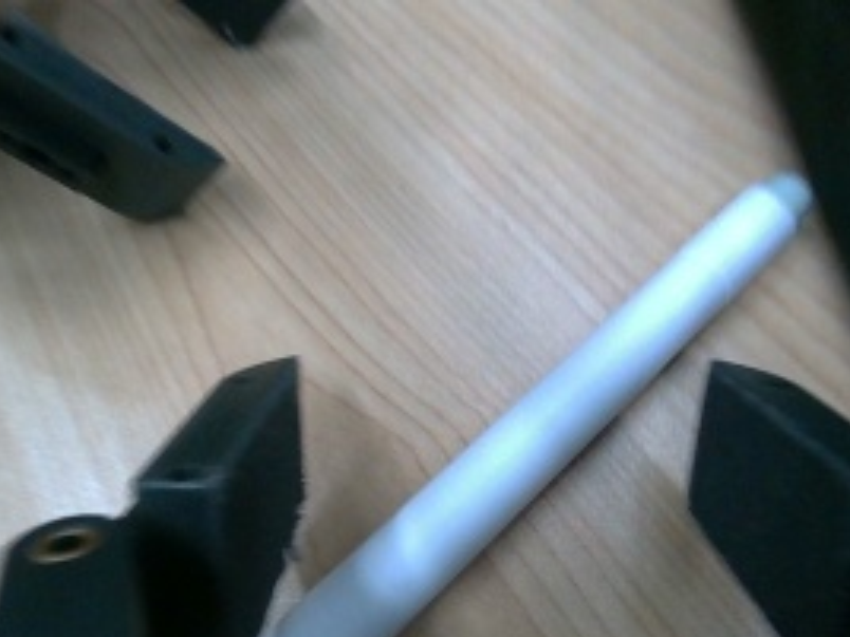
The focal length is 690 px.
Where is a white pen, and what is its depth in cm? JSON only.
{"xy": [379, 591], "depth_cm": 9.7}
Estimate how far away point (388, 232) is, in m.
0.137
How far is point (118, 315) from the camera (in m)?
0.131
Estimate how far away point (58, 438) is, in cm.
11.9
